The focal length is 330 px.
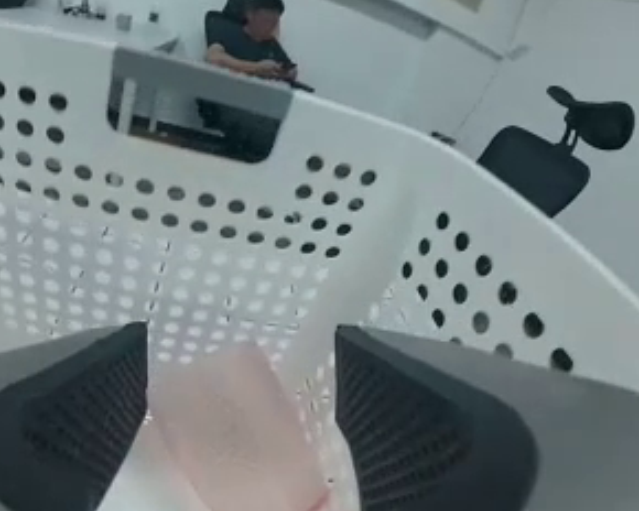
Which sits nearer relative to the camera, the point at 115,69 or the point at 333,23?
the point at 115,69

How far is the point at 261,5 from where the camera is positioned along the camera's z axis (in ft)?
5.072

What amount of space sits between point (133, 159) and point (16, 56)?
0.231 ft

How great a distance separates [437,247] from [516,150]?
113.6 centimetres

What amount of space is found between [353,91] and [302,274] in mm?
2563

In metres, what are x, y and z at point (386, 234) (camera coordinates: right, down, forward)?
(0.036, -0.010, 0.181)

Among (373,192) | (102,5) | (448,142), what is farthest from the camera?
(448,142)

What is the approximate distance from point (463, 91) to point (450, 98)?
140 millimetres

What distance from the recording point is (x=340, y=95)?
239.7cm

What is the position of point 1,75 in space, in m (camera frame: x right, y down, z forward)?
(-0.132, -0.070, 0.084)

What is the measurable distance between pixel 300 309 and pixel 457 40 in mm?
2948

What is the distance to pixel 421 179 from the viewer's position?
0.534 ft

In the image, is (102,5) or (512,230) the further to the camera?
(102,5)

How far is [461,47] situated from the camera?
7.736ft

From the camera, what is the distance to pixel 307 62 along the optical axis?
7.112 feet

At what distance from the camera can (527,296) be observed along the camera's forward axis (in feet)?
0.376

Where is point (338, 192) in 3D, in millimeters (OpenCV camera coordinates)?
(10, -31, 165)

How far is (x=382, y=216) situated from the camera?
178 millimetres

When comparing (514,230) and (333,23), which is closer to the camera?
(514,230)

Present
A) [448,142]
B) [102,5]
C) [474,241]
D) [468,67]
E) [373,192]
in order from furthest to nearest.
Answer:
[448,142], [468,67], [102,5], [373,192], [474,241]

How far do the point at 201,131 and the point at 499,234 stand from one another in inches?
101.70

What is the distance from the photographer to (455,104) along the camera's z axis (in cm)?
267.9

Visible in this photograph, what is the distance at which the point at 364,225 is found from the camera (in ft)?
0.595
